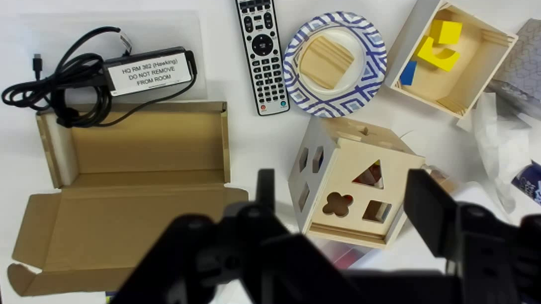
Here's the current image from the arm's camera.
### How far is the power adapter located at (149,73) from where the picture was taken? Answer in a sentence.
The power adapter located at (149,73) appears at a camera distance of 471 millimetres.

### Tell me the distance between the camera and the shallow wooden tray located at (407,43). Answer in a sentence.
From the viewpoint of this photo, the shallow wooden tray located at (407,43) is 517 millimetres away.

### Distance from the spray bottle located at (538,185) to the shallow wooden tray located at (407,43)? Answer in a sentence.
The direct distance between the shallow wooden tray located at (407,43) and the spray bottle located at (538,185) works out to 285 millimetres.

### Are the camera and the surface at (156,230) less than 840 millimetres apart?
yes

